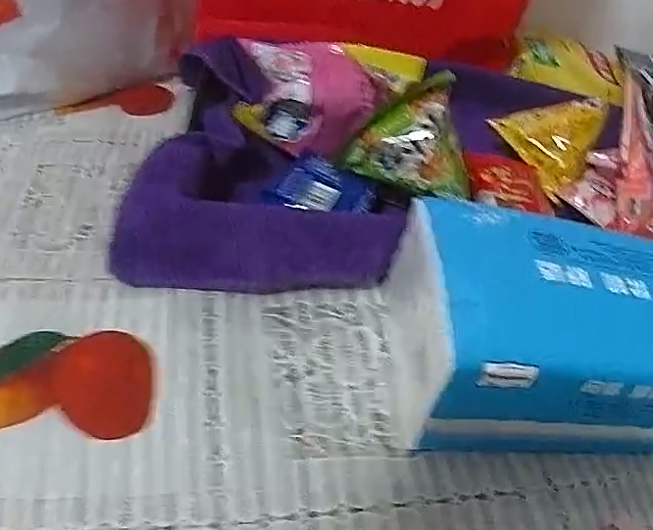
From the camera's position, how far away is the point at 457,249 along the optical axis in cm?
20.7

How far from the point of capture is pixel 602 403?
0.617 feet

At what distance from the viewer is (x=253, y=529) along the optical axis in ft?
0.586

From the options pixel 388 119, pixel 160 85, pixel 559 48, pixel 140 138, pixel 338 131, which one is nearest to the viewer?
pixel 388 119

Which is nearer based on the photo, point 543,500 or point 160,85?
point 543,500

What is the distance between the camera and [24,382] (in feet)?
0.683

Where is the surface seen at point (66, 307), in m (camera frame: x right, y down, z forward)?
(-0.110, 0.013, 0.240)

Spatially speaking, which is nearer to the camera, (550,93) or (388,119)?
(388,119)

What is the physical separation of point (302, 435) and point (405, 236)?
94 millimetres

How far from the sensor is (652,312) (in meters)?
0.201

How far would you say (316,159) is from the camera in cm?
30.1

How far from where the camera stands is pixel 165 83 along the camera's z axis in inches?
16.01

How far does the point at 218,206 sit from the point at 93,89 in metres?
0.202

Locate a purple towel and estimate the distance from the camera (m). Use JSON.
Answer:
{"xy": [234, 230], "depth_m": 0.242}

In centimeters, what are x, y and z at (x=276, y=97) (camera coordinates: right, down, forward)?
(-2.7, -8.8, 30.5)

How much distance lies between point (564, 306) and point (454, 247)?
1.69 inches

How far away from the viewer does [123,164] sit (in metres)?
0.324
